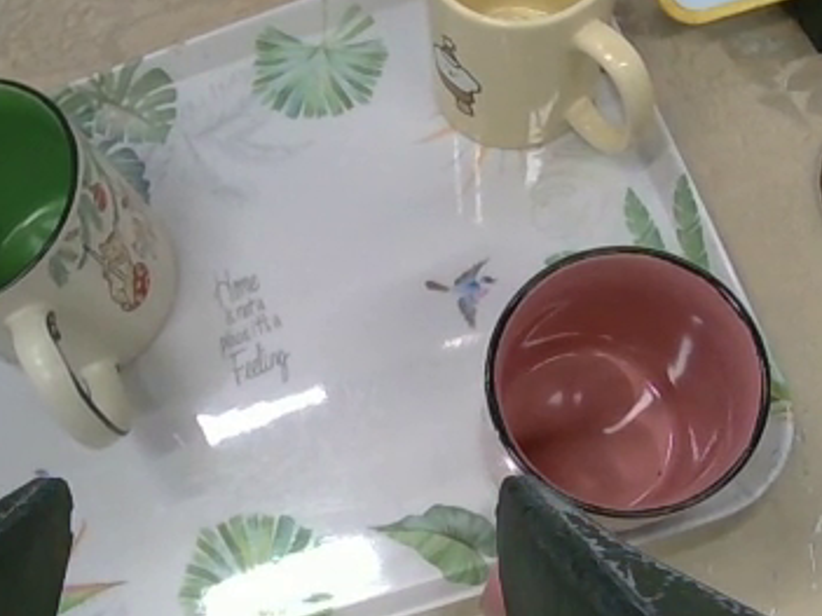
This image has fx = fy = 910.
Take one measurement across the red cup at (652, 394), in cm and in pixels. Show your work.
True size ≈ 8.5 cm
Opposite edges: (511, 306), (751, 456)
Size in the image = √((751 − 511)² + (456 − 306)²) = 283 px
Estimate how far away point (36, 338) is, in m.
0.34
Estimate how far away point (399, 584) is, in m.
0.39
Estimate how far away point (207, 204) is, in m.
0.46
